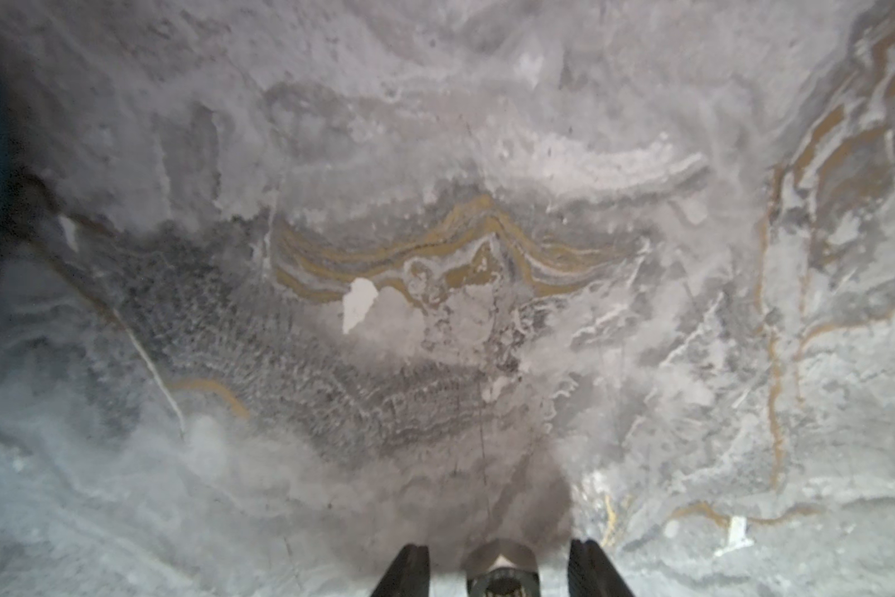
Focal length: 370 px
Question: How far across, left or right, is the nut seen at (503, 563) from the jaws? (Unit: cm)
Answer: right 0.1

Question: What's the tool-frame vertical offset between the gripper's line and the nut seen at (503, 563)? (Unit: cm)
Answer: down 0.3

